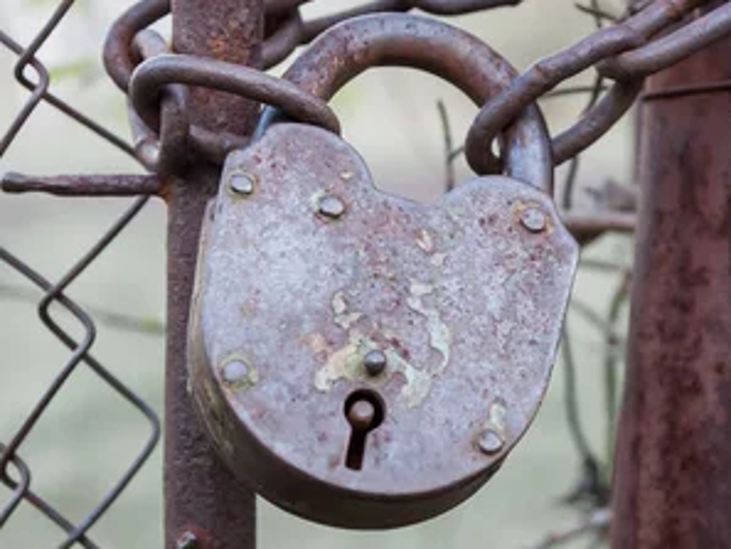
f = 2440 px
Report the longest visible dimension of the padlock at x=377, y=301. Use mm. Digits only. 96
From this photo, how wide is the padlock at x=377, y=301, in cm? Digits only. 6.9
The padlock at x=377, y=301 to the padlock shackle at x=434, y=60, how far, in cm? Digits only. 5.8
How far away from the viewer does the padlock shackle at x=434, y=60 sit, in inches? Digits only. 19.4
